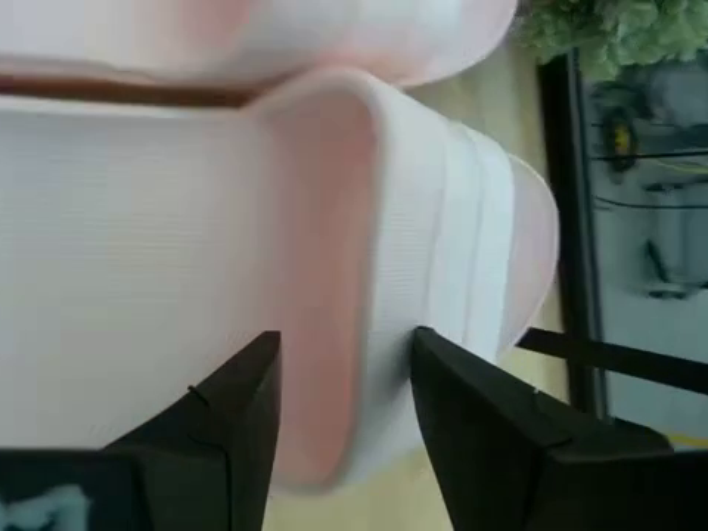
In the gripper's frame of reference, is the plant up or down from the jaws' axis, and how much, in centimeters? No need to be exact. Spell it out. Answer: Up: eight centimetres
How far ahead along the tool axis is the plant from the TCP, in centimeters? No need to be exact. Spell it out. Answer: Eleven centimetres
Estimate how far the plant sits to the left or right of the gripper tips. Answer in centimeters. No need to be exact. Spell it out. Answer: Right: twelve centimetres
